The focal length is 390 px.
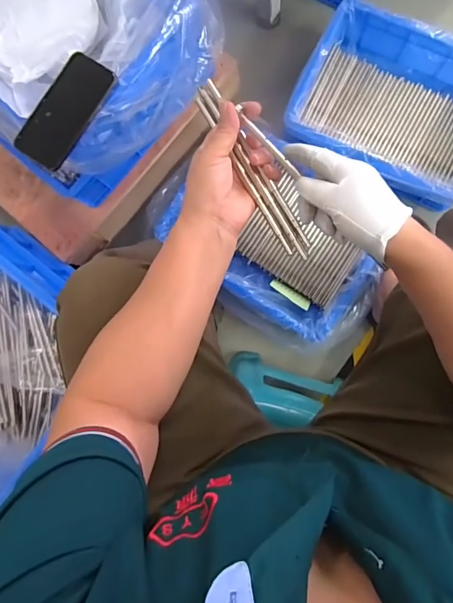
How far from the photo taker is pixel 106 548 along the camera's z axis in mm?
221

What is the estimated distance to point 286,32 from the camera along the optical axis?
881 mm

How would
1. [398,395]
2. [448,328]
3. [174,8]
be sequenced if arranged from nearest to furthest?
[448,328] → [398,395] → [174,8]

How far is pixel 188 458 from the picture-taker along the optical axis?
42.5 cm

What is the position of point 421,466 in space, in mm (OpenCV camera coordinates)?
(220, 183, 445)

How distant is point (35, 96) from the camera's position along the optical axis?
56.8 cm

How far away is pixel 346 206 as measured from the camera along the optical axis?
0.322 metres

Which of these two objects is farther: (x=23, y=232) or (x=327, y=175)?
(x=23, y=232)

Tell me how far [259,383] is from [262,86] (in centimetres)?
69.9

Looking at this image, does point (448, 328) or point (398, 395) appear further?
point (398, 395)

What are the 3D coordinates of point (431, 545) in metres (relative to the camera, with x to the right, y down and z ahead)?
(0.110, 0.129, 0.215)

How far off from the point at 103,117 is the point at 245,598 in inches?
22.11

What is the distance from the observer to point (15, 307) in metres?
0.698

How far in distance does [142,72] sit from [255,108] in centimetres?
26.5

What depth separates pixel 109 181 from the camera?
2.580 ft

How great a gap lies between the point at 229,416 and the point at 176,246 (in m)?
0.213

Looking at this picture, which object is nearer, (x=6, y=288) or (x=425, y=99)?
(x=6, y=288)

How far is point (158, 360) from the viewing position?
362mm

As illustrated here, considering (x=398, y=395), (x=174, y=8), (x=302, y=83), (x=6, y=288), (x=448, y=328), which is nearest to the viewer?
(x=448, y=328)

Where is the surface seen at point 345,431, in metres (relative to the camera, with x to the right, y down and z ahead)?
(0.150, 0.160, 0.495)

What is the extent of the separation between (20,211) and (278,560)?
2.814 ft

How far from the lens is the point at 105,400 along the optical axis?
35.2 centimetres

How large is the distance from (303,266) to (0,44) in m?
0.631
